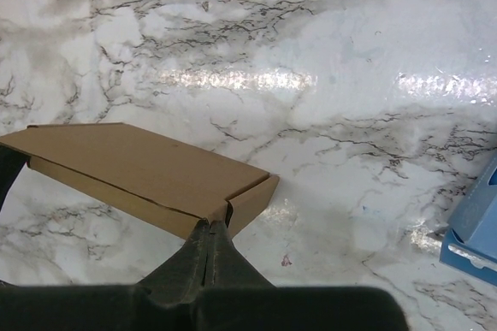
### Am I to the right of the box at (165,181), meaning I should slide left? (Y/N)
Y

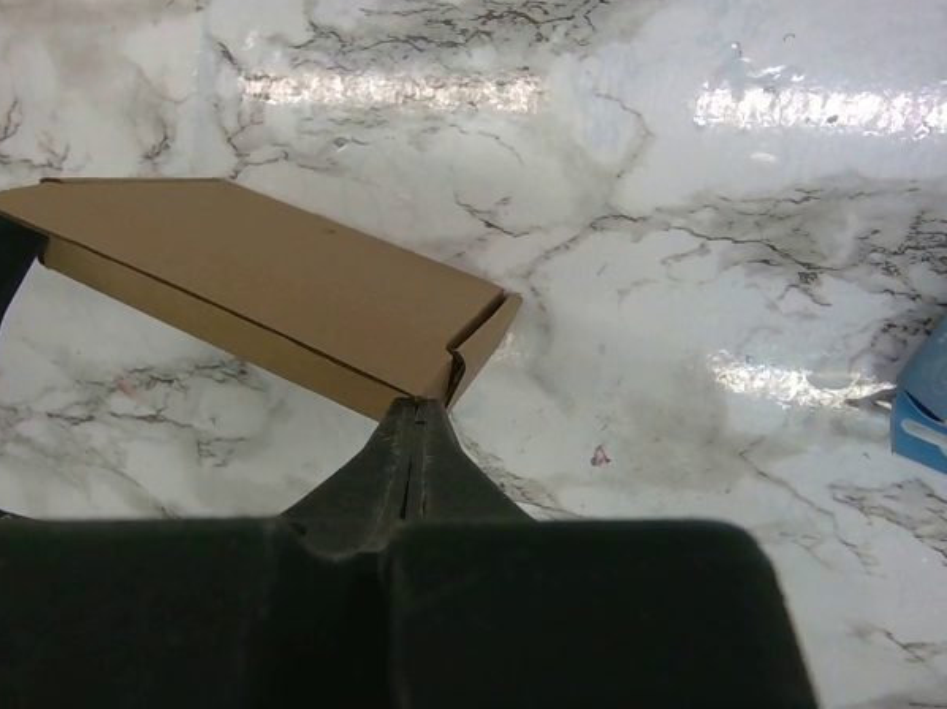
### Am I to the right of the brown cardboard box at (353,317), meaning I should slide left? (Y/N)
Y

